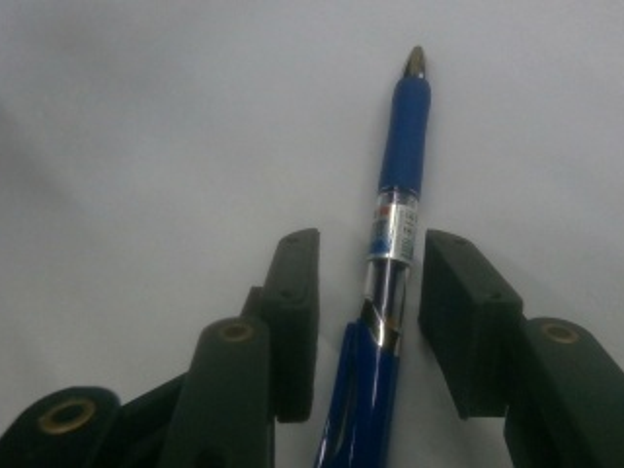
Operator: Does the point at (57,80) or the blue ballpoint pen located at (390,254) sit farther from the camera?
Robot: The point at (57,80).
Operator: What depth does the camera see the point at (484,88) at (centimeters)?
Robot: Around 13.4 cm.
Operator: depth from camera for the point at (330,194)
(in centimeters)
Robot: Around 12.8 cm.
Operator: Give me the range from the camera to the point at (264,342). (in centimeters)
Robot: Around 6.6 cm.
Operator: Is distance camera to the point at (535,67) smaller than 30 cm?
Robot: Yes.
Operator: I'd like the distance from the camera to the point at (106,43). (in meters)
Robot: Around 0.166 m.
